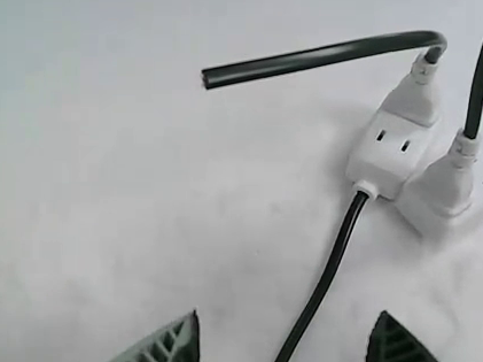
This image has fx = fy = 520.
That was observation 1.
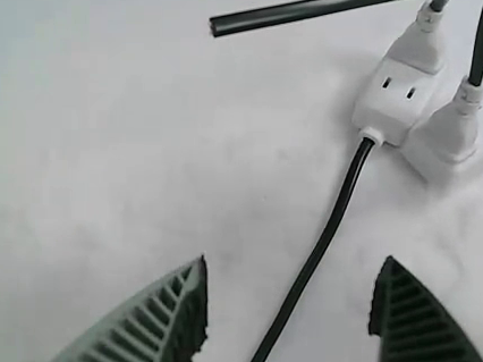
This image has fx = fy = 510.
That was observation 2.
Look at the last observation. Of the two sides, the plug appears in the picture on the right.
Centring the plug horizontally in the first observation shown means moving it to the left.
